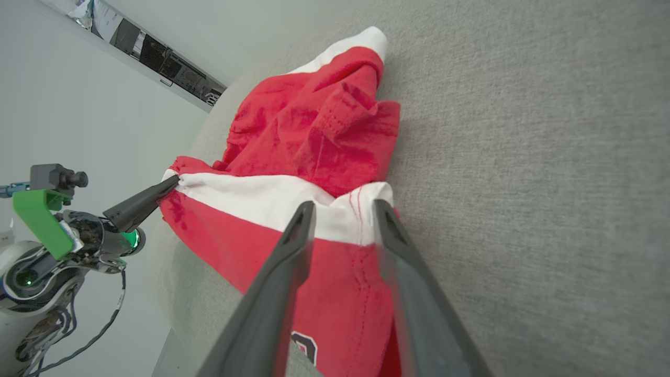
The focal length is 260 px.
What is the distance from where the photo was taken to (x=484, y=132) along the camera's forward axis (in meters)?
0.130

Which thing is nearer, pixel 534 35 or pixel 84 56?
pixel 534 35

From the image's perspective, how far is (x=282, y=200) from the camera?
0.557ft

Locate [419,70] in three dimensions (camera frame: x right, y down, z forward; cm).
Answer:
(5.9, -8.2, 17.9)

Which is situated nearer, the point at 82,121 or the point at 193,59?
the point at 82,121

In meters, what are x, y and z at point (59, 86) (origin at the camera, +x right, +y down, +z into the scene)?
(-0.795, -0.296, 0.702)

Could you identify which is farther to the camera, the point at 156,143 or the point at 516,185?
the point at 156,143

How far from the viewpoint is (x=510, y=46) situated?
141mm

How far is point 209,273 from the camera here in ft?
0.886

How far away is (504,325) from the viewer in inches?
3.81

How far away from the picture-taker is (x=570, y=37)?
12.2 centimetres

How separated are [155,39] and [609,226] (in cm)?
132.3

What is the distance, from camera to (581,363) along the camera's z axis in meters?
0.080

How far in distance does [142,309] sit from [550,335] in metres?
1.084

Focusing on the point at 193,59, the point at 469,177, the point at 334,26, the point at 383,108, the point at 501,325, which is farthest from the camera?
the point at 193,59

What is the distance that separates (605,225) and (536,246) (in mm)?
23

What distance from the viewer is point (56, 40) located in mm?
687

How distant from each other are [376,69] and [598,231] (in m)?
0.139

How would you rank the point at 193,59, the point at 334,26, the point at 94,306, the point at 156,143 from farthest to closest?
the point at 193,59
the point at 156,143
the point at 94,306
the point at 334,26

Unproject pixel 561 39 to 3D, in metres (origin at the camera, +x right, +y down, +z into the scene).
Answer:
(0.115, -0.075, 0.124)

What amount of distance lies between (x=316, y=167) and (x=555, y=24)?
5.95 inches

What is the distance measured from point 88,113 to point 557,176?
108.8cm

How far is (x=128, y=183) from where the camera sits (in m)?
0.839
